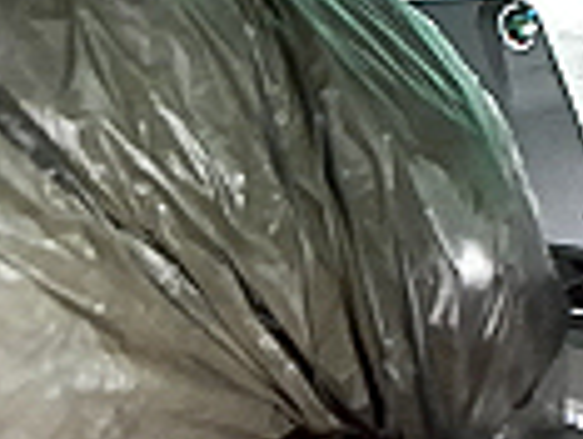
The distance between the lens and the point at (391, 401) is 128 mm.
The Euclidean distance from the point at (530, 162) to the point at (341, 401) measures 507 mm.
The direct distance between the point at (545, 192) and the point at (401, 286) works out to 511 mm.
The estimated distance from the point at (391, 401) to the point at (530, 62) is 542 mm.
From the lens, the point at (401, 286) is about 129 mm away.
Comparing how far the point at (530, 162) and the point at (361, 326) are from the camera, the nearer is the point at (361, 326).
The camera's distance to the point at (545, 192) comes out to 551 mm.
